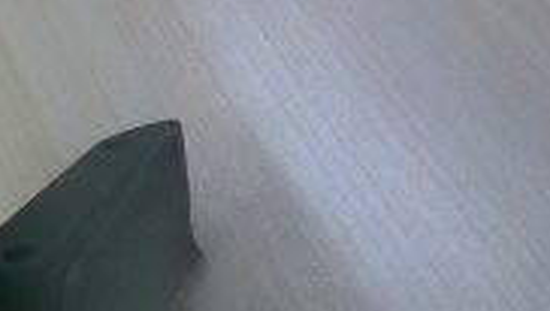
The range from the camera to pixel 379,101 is 11.5 cm.
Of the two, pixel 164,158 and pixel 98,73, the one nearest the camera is pixel 164,158.
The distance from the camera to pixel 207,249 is 10.9 cm.
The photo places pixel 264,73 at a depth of 12.1 cm.
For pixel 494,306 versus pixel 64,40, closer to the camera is pixel 494,306.
